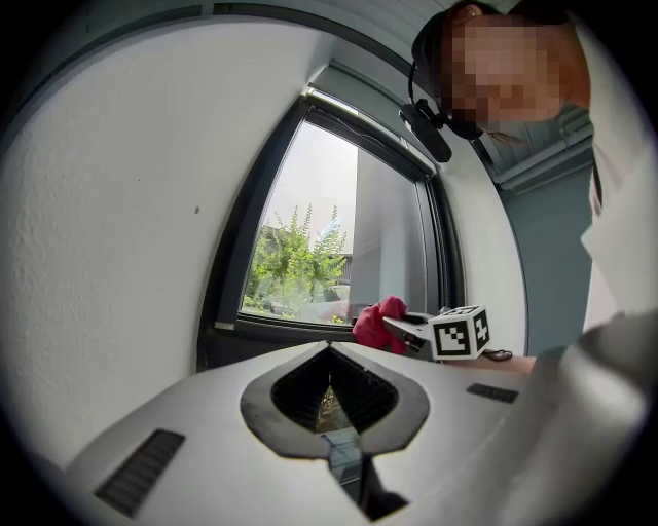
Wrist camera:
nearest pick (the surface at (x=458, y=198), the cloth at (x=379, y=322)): the cloth at (x=379, y=322)
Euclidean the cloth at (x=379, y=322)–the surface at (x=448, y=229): 554 mm
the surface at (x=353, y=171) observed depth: 565 mm
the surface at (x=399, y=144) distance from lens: 552 mm
